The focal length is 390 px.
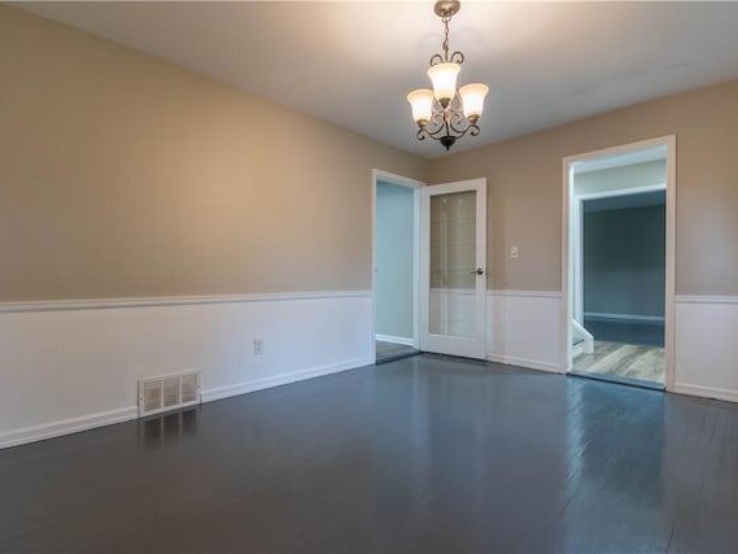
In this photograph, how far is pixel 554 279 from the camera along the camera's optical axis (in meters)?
4.02

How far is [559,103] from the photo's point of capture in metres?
3.43

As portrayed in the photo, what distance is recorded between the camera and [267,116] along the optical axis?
11.4 feet

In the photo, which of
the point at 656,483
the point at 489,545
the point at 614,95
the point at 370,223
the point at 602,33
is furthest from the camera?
the point at 370,223

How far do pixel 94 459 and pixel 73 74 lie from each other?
229 centimetres

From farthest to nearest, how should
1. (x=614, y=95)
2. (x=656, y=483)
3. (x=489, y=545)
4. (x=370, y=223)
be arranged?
(x=370, y=223)
(x=614, y=95)
(x=656, y=483)
(x=489, y=545)

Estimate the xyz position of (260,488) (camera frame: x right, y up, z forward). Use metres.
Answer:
(-0.51, -0.99, 1.85)

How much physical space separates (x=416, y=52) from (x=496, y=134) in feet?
6.05

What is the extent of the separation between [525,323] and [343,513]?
319cm

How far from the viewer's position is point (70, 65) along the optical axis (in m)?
2.48

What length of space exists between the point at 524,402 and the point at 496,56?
255 centimetres

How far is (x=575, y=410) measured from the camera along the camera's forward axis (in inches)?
113

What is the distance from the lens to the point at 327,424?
8.59 feet

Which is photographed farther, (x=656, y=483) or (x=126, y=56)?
(x=126, y=56)

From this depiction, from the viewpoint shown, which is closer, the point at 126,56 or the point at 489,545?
the point at 489,545

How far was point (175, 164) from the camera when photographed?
2.92 meters

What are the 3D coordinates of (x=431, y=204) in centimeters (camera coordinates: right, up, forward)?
(80, 93, 503)

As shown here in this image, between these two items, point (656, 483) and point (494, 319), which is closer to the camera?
point (656, 483)

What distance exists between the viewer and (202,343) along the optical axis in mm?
3074

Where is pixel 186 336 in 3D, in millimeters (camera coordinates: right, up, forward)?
(-1366, -445, 2980)

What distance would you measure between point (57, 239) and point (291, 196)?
5.78 ft

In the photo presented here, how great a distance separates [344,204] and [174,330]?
2.02 m

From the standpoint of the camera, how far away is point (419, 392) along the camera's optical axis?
3.32 metres
